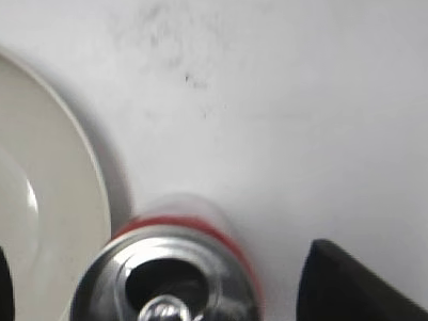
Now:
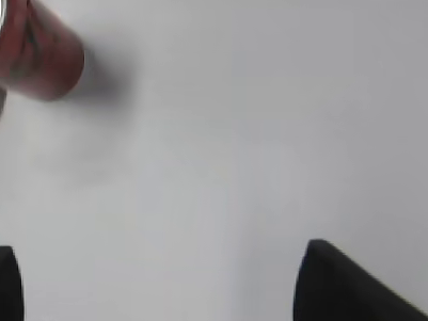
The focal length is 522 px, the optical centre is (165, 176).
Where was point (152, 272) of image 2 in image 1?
out of view
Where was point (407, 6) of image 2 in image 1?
out of view
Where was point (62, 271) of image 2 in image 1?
out of view
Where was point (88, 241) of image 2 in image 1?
out of view
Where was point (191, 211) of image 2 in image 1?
out of view
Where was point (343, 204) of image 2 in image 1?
out of view
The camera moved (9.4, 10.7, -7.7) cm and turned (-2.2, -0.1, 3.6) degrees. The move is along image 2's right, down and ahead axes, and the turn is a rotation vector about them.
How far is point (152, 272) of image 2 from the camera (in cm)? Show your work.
Same point in image 1: out of view, so can't triangulate
Depth ≈ 36.2 cm
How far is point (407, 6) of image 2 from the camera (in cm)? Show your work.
Same point in image 1: out of view, so can't triangulate
Depth ≈ 34.4 cm
